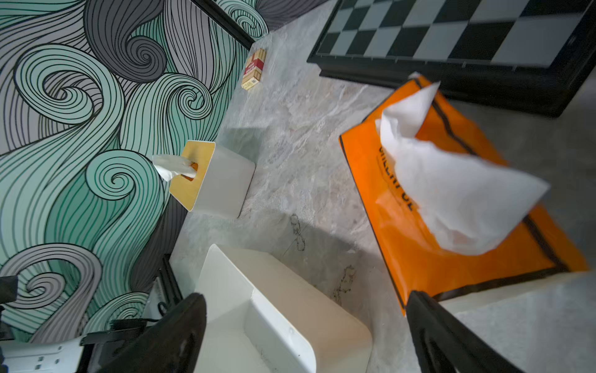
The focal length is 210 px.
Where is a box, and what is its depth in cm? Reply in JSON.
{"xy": [253, 70], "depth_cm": 56.6}
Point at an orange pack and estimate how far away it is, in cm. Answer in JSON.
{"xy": [537, 253], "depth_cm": 9.9}
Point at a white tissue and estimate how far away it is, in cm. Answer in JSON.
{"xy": [475, 197], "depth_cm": 10.4}
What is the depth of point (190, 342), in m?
0.087
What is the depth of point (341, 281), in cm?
24.5
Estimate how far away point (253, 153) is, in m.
0.454
